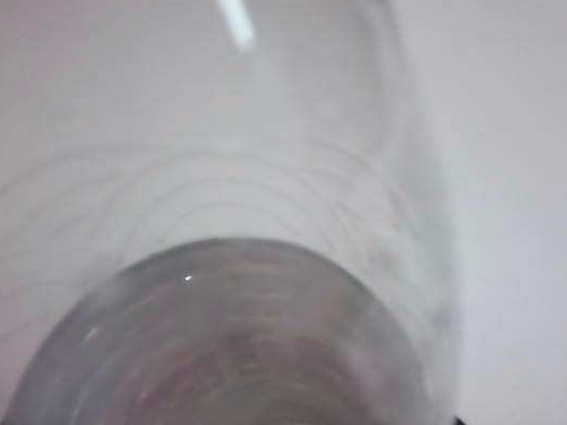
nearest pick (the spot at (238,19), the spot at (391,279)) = spot at (391,279)
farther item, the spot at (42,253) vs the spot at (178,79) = spot at (178,79)
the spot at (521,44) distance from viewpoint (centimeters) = 31.7
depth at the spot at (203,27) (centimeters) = 33.6
